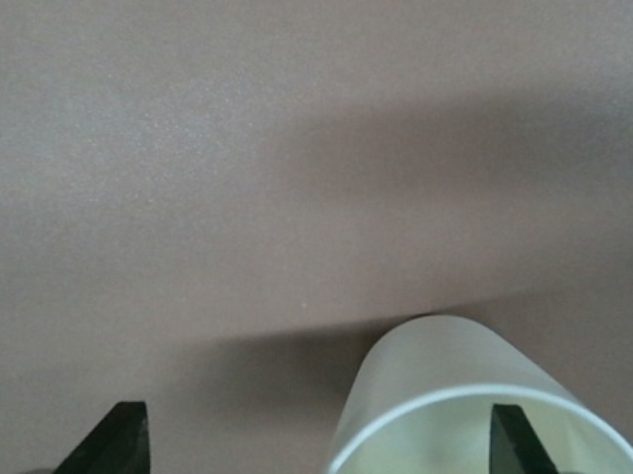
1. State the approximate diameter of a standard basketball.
About 24 centimetres
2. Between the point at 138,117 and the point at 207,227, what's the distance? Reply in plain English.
The direct distance between the point at 138,117 and the point at 207,227 works out to 42 millimetres.
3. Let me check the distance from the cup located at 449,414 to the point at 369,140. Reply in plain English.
The straight-line distance between the cup located at 449,414 and the point at 369,140 is 99 millimetres.
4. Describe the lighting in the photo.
Dim, with soft shadows
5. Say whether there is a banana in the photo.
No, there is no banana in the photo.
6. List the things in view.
A pale, hollow, cup-like object, two dark gripper fingertips and a plain greyish-brown surface are in view.
